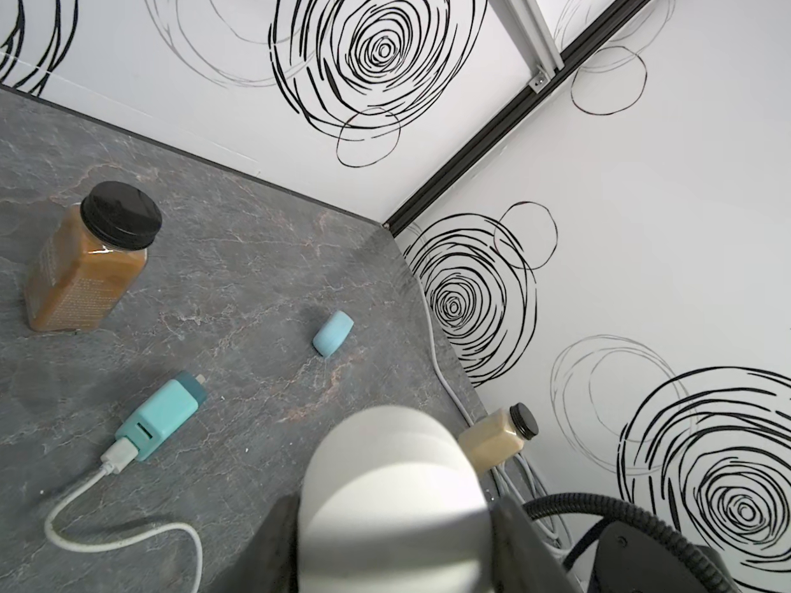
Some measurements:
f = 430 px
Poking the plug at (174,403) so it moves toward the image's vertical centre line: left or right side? left
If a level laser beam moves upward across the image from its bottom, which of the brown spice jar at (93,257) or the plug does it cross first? the plug
